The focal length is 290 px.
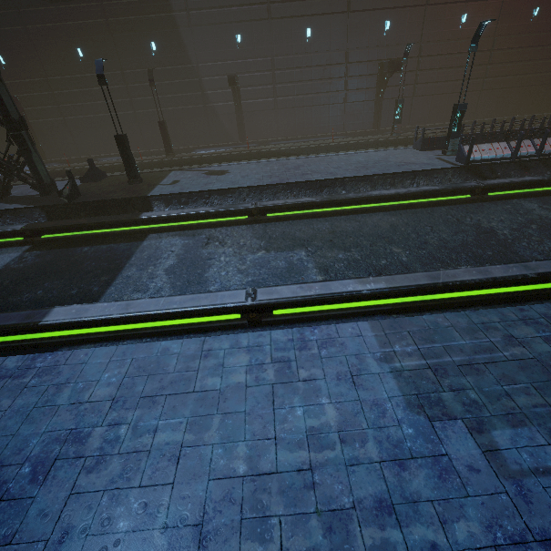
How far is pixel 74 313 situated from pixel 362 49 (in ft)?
90.2

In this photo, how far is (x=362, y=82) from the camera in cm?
2413

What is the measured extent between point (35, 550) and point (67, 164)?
27108 millimetres

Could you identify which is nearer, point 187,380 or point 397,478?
point 397,478

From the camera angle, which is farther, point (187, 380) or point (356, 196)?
point (356, 196)

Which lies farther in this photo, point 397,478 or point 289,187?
point 289,187

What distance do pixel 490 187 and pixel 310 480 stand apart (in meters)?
14.2

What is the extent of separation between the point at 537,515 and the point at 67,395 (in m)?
6.32

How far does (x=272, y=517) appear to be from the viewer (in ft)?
10.5

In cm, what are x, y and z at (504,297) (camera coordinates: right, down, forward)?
(568, 53, 718)

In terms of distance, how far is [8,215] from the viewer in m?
14.1

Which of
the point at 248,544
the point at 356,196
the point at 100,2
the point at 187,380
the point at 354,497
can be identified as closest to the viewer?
the point at 248,544

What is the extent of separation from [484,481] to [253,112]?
2776cm

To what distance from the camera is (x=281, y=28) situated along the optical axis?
72.7ft

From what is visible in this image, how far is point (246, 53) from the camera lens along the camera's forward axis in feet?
75.1

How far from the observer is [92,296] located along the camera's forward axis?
29.8 ft

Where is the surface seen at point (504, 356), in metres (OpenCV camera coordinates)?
(3.68, 1.30, 4.67)

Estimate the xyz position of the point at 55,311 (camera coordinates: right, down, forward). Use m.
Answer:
(-5.47, 0.89, 7.32)

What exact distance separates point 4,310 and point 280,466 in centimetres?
983

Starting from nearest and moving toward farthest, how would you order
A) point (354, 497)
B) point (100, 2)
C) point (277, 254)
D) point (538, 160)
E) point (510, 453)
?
1. point (354, 497)
2. point (510, 453)
3. point (277, 254)
4. point (538, 160)
5. point (100, 2)

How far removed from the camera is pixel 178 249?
1129cm

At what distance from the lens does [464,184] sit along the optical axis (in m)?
12.8

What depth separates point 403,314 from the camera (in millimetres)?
7143
